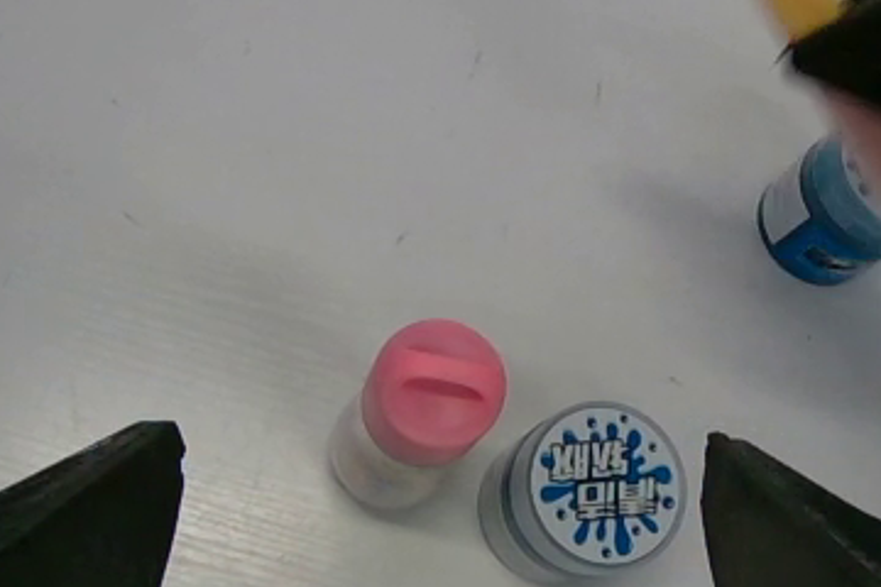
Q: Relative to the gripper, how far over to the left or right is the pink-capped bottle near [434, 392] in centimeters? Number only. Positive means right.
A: -0.7
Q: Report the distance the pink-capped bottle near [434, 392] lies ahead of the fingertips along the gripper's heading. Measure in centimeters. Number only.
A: 8.9
